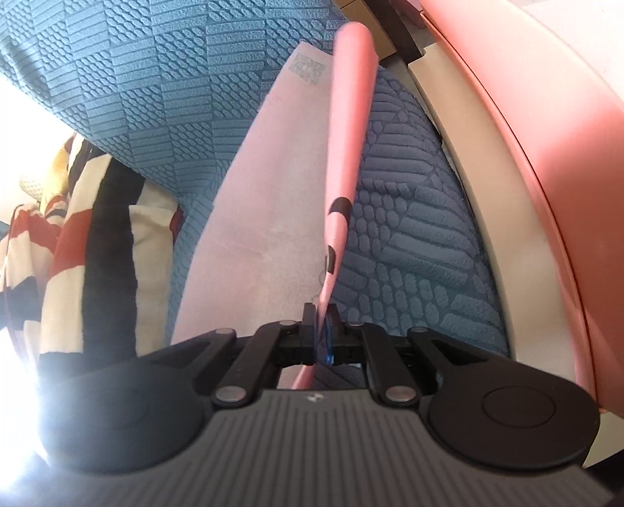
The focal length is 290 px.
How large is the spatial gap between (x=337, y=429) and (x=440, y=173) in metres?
0.181

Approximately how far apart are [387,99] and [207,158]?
0.253 meters

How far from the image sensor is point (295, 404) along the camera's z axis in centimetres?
5.5

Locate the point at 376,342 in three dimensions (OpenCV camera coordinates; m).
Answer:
(0.017, 0.028, 0.084)

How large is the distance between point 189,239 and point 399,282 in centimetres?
28.8

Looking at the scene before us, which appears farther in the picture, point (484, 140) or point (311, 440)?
point (484, 140)

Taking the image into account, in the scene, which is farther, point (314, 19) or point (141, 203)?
point (141, 203)

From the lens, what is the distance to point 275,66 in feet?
0.835

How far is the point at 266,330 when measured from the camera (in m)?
0.094

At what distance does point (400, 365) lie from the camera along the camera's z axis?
69 mm

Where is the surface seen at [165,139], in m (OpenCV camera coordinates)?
(-0.201, -0.146, 0.324)

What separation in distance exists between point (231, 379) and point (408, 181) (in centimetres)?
17.0

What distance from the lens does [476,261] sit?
153mm

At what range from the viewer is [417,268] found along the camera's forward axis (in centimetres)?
16.7

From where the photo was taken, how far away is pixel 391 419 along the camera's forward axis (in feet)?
0.163

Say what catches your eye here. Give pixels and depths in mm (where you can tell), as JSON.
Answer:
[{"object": "striped blanket", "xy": [77, 241], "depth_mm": 294}, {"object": "foam sheet", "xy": [265, 218]}, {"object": "pink sleeve", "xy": [347, 156]}, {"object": "large pink box", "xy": [546, 156]}, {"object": "cream ledge", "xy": [487, 218], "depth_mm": 158}, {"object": "blue sofa cushion", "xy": [410, 253], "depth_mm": 172}]

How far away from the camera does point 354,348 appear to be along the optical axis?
0.093 metres
